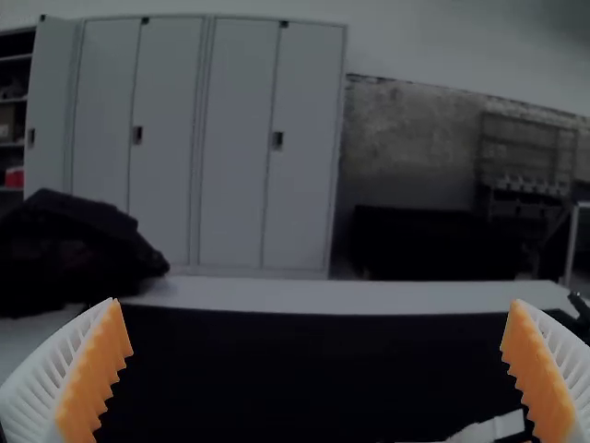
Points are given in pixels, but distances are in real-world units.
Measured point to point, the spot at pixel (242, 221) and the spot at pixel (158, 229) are 0.63 m apart.
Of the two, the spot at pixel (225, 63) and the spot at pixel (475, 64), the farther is the spot at pixel (475, 64).
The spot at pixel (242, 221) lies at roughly 3.57 m from the camera.
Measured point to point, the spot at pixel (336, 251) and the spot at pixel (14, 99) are 3.08 m apart.
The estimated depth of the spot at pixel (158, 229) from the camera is 3.49 m.
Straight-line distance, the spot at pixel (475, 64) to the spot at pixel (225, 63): 2.22 m.
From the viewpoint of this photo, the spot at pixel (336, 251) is 4.29 m away.
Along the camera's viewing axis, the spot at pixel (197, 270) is 3.59 m out.
